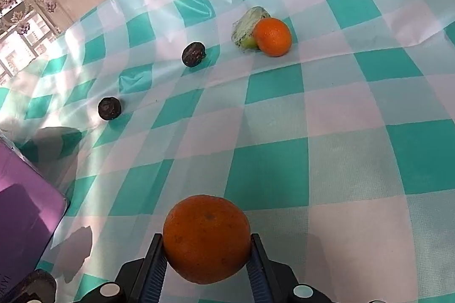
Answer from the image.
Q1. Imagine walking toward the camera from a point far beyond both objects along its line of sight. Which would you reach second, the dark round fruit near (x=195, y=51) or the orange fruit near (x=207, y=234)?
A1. the orange fruit

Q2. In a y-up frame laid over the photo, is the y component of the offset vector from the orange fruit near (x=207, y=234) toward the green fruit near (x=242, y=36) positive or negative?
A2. positive

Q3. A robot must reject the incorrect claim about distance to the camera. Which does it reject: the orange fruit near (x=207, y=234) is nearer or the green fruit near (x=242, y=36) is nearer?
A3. the green fruit is nearer

